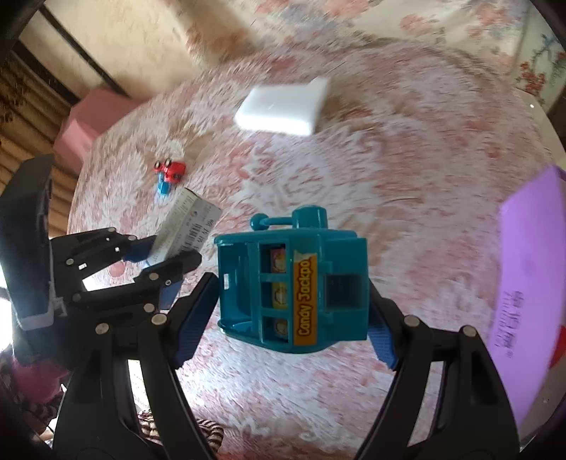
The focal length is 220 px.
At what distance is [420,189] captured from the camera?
0.716ft

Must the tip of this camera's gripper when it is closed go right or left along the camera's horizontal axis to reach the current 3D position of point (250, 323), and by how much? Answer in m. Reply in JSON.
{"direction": "left", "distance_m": 0.019}

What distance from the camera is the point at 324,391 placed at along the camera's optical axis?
181mm

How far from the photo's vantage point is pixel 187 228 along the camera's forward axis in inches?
6.11

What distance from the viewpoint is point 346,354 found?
0.19 m

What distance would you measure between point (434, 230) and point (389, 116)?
167 mm

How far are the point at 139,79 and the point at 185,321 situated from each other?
105.4 cm

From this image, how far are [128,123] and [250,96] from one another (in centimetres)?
43.6

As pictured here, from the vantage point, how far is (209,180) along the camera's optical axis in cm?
29.8

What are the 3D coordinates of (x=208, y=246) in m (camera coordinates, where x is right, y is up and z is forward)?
(-0.100, -0.033, 0.266)

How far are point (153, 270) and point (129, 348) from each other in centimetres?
8.3

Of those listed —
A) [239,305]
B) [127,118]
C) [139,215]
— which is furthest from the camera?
[127,118]

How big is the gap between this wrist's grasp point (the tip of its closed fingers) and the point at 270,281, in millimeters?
46

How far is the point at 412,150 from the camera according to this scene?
0.23 m

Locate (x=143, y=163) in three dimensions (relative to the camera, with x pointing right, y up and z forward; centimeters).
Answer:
(-29.2, 11.8, 36.5)

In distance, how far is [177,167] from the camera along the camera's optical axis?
0.31 m

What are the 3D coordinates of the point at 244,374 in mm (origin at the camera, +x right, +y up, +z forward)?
(-50, -180, 206)

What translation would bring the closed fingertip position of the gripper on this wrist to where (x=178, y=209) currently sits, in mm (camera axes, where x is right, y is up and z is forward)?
(-84, 46, 24)

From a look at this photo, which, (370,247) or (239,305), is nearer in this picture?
(239,305)

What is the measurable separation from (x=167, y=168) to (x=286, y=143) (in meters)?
0.19

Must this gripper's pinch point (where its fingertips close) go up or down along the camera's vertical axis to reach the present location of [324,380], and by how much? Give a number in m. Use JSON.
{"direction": "down", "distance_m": 0.135}

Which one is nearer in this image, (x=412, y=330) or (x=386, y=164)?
(x=412, y=330)

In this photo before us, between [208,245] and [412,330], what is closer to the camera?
[412,330]

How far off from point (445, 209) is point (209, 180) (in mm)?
314

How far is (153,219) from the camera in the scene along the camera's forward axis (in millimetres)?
313

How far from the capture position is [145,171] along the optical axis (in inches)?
14.03

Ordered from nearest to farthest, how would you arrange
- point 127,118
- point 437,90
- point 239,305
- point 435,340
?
point 435,340
point 239,305
point 437,90
point 127,118
